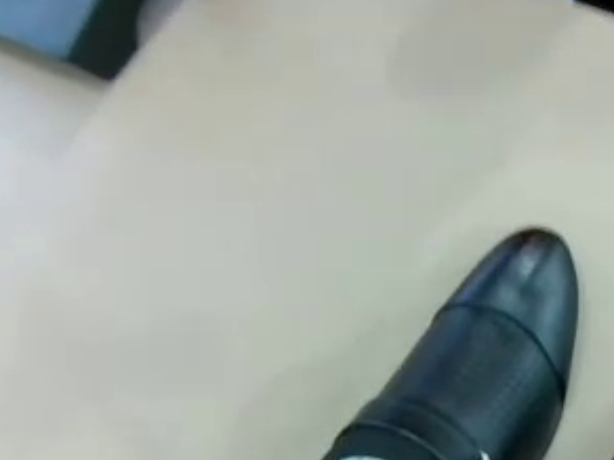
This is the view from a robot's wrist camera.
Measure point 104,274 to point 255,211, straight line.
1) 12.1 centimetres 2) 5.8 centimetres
1
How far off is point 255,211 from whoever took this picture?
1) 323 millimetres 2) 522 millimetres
2
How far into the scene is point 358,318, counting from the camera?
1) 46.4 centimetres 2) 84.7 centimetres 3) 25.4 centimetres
1
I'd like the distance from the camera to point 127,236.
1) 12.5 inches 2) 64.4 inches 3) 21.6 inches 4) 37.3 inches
3
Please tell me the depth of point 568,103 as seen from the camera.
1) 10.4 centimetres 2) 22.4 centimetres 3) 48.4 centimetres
3
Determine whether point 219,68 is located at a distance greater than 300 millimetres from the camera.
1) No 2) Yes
2
